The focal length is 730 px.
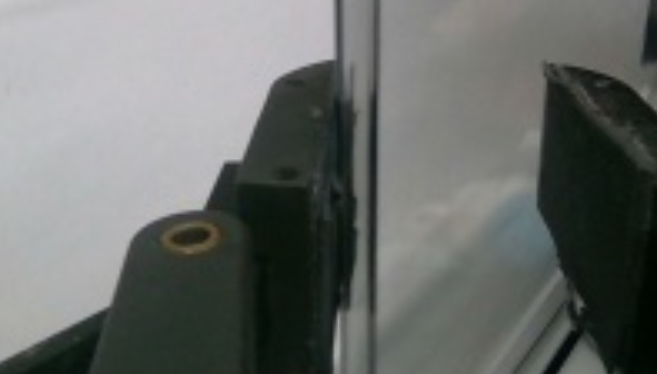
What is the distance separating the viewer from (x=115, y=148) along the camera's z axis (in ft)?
0.656

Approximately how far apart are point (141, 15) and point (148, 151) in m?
0.057

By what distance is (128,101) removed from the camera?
0.211m

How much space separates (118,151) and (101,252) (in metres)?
0.032

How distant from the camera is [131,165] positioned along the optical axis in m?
0.198

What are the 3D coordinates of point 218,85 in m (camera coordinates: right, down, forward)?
(-0.034, -0.032, 0.229)

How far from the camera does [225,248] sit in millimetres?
73

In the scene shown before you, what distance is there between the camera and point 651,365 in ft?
0.236

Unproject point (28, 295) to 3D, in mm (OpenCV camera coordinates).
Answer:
(-66, 24, 168)

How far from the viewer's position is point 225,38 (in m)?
0.243

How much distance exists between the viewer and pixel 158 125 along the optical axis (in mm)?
210

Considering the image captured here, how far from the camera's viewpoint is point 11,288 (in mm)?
167

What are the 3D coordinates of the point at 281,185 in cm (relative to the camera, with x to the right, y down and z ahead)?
(-0.5, 0.0, 7.7)

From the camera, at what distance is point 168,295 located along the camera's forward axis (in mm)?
66
